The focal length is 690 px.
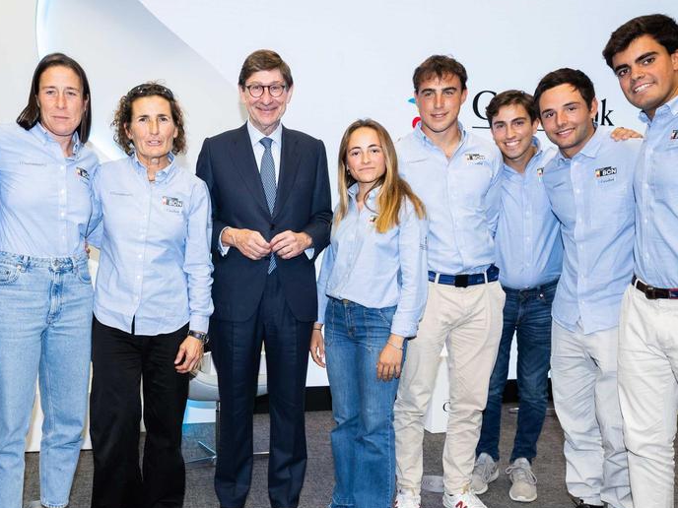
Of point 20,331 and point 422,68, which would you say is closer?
point 20,331

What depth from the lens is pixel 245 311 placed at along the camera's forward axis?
264 centimetres

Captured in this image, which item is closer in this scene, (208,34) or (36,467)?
(36,467)

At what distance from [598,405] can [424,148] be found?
4.15ft

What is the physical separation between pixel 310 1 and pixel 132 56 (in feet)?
4.02

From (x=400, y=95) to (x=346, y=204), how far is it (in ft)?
7.41

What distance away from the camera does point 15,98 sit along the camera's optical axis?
4.10 meters

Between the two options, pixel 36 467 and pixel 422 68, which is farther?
pixel 36 467

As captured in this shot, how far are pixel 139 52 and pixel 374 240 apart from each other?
7.91 feet

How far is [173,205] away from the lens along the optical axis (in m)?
2.50

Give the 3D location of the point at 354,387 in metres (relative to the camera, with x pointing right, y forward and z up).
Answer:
(0.06, 2.76, -0.54)

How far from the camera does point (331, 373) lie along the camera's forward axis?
110 inches

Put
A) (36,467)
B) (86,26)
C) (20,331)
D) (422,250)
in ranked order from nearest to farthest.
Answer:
(20,331)
(422,250)
(36,467)
(86,26)

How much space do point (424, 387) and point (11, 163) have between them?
1823mm

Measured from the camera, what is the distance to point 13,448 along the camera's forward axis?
2.34m

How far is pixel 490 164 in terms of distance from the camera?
3010 millimetres

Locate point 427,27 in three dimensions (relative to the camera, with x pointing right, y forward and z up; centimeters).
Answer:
(58, 490, 154)

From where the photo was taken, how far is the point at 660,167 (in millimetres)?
2398

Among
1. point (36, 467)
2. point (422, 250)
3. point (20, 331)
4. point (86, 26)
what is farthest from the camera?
point (86, 26)

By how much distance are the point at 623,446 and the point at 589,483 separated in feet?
0.85

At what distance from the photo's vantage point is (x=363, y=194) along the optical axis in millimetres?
2794

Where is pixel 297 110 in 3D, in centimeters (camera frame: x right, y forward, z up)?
(-29, 465, 95)

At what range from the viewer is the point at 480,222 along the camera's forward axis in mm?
2972
